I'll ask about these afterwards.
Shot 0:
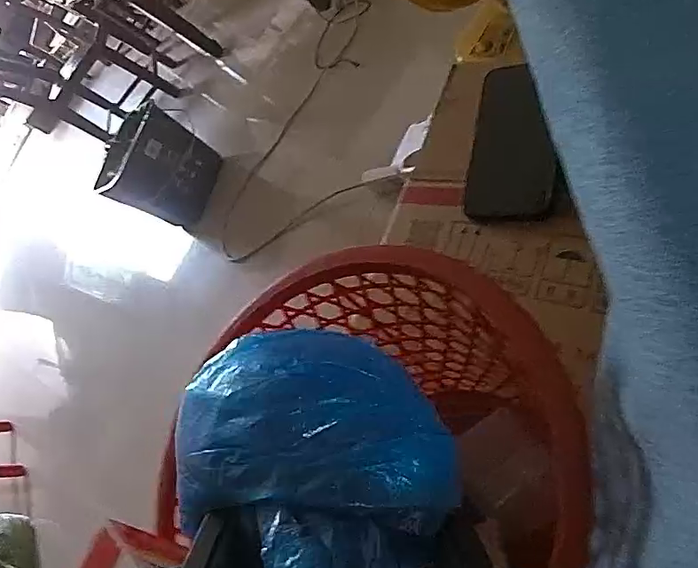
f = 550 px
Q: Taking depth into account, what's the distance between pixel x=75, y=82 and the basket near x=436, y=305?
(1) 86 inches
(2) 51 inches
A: 1
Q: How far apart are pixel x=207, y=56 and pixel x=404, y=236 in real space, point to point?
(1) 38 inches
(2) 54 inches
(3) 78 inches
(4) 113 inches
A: 3
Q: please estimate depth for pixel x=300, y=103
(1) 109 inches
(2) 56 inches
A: 2
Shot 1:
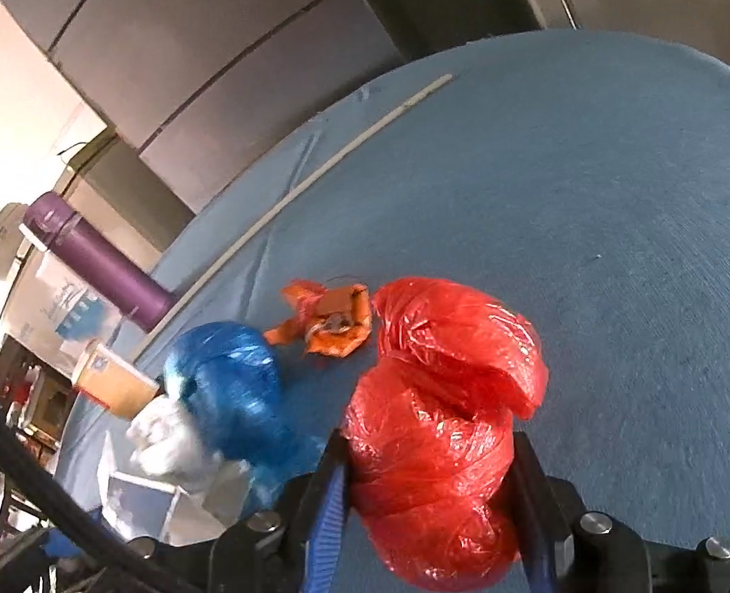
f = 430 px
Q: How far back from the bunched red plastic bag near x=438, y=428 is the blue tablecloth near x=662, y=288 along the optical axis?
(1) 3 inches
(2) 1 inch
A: 1
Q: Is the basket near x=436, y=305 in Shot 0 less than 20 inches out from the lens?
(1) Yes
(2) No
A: 1
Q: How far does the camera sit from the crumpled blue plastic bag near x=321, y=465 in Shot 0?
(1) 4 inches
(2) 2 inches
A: 1
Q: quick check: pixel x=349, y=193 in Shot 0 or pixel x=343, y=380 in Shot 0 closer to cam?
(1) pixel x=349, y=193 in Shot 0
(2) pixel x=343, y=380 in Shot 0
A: 2
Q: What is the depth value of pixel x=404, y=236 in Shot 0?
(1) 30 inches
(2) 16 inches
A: 2
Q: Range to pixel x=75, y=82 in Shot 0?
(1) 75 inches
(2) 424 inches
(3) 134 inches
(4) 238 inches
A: 1
